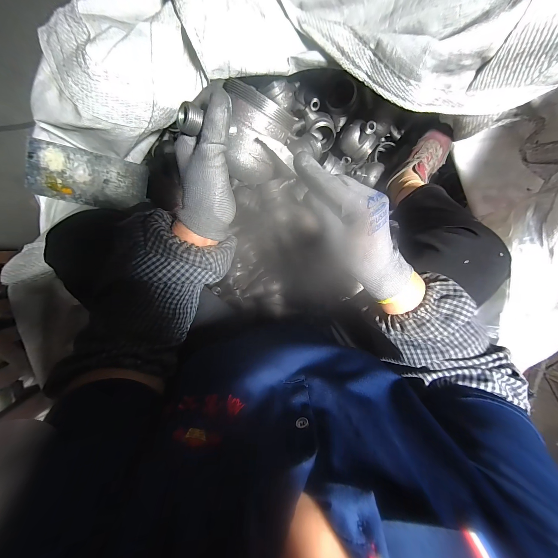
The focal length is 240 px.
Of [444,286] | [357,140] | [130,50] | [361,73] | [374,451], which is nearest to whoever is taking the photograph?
[374,451]

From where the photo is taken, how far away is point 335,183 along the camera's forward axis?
8.78 inches

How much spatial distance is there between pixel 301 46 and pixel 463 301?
575mm

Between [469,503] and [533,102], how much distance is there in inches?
28.99

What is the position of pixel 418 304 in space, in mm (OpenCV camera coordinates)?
(153, 28, 259)

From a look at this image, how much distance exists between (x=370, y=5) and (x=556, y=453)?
1863 mm

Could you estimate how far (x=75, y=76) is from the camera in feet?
1.257

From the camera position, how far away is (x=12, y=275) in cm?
44.6

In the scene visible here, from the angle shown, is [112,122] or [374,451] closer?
[374,451]

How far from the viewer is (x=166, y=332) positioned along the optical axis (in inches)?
10.74

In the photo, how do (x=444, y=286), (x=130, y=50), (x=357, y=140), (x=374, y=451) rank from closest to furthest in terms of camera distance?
1. (x=374, y=451)
2. (x=444, y=286)
3. (x=130, y=50)
4. (x=357, y=140)

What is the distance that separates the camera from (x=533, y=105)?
492 millimetres

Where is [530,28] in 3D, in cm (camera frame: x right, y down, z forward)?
(31.7, -31.6, 29.8)

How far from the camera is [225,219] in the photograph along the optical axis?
0.860ft

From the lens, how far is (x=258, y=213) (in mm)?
684

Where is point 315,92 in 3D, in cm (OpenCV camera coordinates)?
(9.6, -49.5, 62.5)

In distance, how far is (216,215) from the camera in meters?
0.242

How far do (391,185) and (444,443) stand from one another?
554mm

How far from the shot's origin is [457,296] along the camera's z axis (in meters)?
0.254

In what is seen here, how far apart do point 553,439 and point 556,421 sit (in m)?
0.110

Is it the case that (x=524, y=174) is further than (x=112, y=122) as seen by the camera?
Yes

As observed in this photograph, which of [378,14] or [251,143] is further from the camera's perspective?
[378,14]

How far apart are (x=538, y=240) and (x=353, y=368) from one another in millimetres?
402
